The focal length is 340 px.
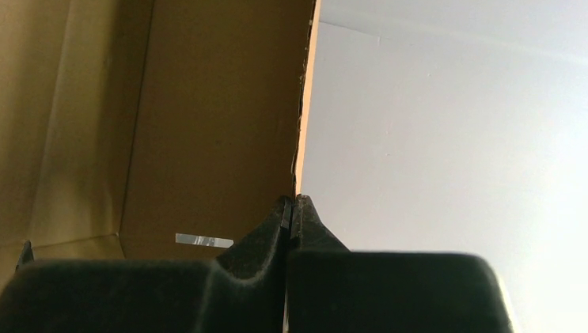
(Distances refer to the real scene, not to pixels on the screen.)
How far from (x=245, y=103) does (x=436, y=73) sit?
0.529 m

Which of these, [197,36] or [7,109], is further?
[197,36]

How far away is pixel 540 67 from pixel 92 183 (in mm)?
748

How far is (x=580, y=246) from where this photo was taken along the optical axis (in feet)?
2.228

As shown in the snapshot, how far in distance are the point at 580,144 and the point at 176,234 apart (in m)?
0.782

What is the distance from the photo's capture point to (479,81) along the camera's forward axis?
62.2cm

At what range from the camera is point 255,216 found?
0.191 m

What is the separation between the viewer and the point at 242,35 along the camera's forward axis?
199 mm

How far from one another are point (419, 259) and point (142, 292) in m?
0.026

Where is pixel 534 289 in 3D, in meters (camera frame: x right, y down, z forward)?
(0.503, 0.258, 0.690)

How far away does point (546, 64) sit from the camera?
621mm

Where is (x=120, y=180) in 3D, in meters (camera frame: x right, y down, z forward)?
(-0.100, 0.008, 0.203)

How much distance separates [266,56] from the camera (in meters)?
0.195

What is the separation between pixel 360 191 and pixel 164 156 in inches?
19.16

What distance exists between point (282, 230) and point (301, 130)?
0.292ft

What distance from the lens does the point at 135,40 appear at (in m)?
0.203

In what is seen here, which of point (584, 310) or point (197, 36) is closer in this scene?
point (197, 36)

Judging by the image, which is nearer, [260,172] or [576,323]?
[260,172]

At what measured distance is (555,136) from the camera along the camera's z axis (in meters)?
0.643

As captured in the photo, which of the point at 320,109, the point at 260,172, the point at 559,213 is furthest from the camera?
the point at 559,213

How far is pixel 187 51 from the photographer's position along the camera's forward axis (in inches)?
8.11

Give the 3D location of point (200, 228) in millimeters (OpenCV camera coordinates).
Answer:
(-53, 36, 200)

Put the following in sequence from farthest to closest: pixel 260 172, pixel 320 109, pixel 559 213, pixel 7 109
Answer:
pixel 559 213 > pixel 320 109 > pixel 260 172 > pixel 7 109
